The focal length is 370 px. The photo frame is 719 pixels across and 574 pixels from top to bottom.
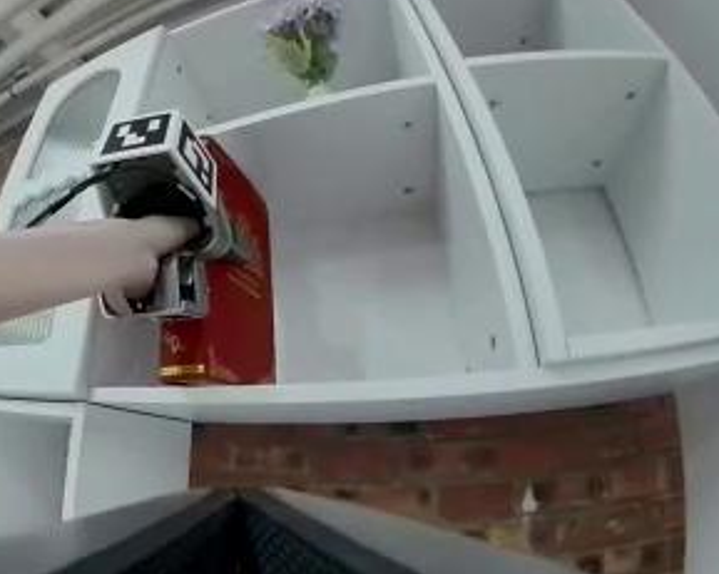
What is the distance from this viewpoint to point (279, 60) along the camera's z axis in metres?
0.53

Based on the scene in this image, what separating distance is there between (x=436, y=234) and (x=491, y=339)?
268 millimetres

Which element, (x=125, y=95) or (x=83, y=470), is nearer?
(x=83, y=470)

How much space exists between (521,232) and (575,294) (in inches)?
11.57

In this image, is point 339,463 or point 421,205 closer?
point 339,463

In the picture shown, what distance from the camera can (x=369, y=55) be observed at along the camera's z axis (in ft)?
2.12

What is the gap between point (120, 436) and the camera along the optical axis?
332mm

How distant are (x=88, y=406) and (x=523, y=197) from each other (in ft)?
1.45

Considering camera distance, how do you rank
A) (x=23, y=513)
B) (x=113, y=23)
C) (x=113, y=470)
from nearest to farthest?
1. (x=113, y=470)
2. (x=23, y=513)
3. (x=113, y=23)

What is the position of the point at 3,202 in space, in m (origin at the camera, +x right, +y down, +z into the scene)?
(-0.559, -0.154, 0.423)

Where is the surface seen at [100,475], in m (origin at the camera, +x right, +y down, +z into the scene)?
(-0.249, 0.195, 0.289)

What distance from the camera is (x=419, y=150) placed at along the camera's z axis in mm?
488

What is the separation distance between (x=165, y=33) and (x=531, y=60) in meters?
0.58

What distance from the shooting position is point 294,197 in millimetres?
541

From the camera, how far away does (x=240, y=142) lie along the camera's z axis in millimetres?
434

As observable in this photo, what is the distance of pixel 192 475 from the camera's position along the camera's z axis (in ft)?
1.74

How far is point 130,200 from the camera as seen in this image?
26.1cm

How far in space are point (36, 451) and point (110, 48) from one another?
137.0 centimetres

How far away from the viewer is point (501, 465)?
0.51m

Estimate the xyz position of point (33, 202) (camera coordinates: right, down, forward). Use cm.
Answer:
(-47.1, -13.9, 41.3)

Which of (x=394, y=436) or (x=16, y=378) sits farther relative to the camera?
(x=394, y=436)

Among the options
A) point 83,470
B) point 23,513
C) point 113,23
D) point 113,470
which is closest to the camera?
point 83,470

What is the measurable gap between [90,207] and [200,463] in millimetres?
438
